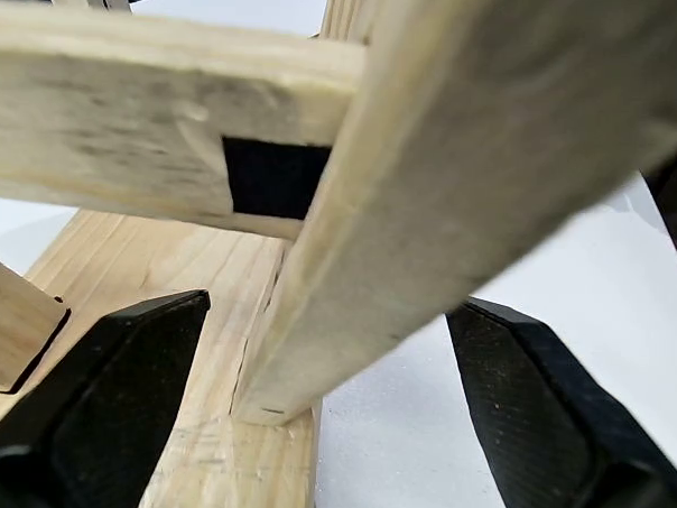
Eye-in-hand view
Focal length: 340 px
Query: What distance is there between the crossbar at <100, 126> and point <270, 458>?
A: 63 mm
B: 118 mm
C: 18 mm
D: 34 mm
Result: B: 118 mm
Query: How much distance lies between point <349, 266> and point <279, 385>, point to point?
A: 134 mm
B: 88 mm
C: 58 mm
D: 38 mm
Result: C: 58 mm
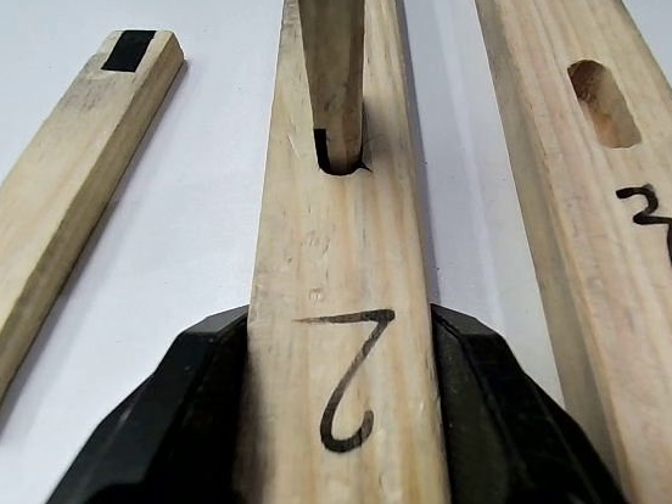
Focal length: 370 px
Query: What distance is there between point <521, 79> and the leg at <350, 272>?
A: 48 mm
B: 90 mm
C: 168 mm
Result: B: 90 mm
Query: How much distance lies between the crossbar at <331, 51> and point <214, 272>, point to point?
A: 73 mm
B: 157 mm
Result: A: 73 mm
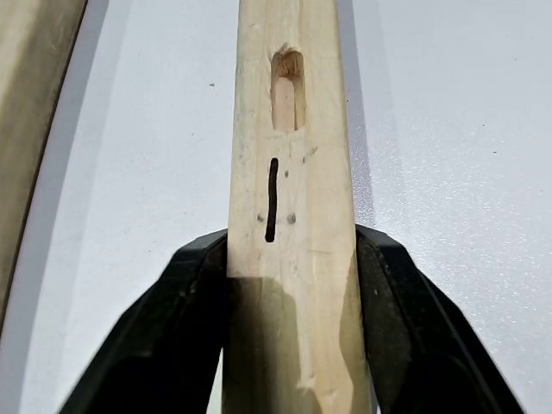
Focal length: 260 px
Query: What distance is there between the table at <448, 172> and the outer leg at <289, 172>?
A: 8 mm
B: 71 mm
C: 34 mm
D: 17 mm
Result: B: 71 mm
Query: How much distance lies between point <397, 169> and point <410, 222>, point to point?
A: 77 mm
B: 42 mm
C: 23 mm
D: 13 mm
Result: C: 23 mm
